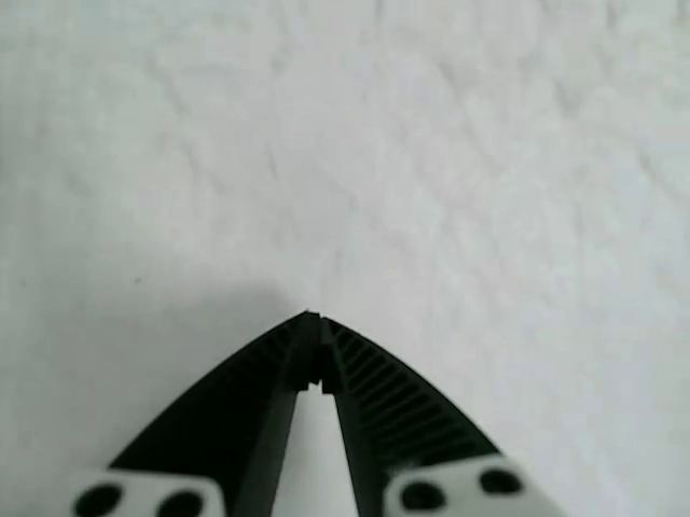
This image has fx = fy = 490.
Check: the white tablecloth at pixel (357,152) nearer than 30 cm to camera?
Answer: Yes
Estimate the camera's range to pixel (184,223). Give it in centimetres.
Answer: Around 13.7 cm
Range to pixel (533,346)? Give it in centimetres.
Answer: Around 13.5 cm
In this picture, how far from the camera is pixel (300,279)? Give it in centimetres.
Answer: Around 13.5 cm
